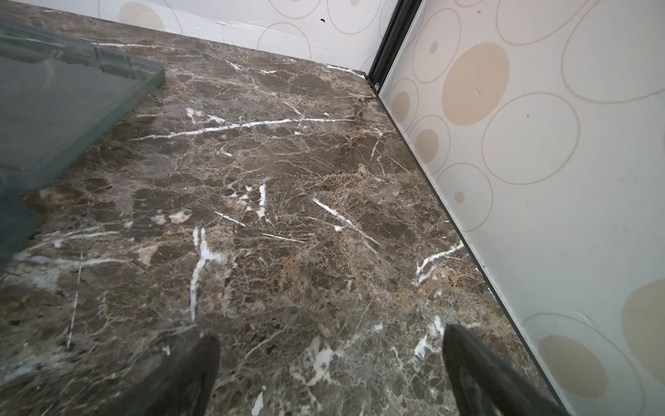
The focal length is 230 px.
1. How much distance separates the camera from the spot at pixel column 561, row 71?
0.259 metres.
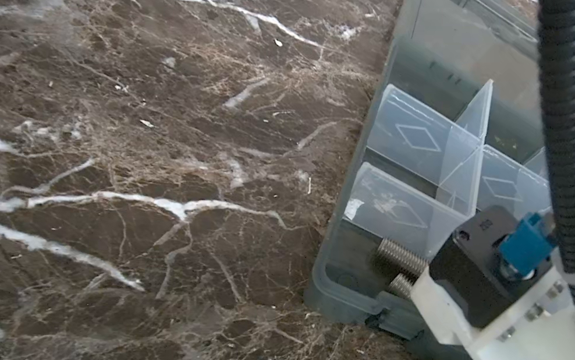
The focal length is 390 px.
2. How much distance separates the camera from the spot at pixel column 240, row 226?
0.245 metres.
